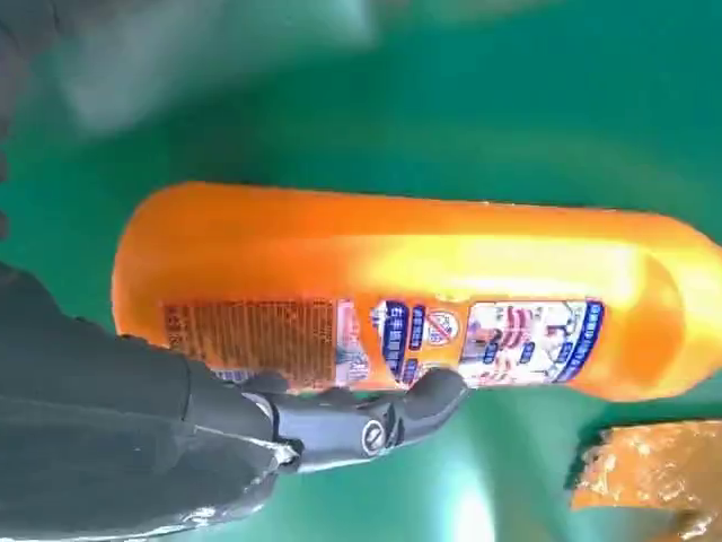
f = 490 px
Work out how far the spot at (709, 487) is from the camera's viewpoint. In cm, please. Just the number.
Answer:
37.7
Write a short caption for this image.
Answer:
A dark robotic hand next to an orange bottle on a green surface.
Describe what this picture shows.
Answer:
A dark robotic hand is beside an orange plastic bottle with a printed label on a shiny green surface, with part of another orange item at the lower right.
Which one is closer to the lens, pixel (596, 248) or pixel (663, 499), in this image?
Answer:
pixel (596, 248)
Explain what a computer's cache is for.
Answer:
A cache keeps frequently used data close at hand so it can be accessed faster.
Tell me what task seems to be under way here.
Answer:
A robotic hand seems to be reaching for or handling an orange bottle on a green surface.
Give the depth of pixel (568, 269) relative to the camera. In cm, please. Just the number.
Answer:
19.2
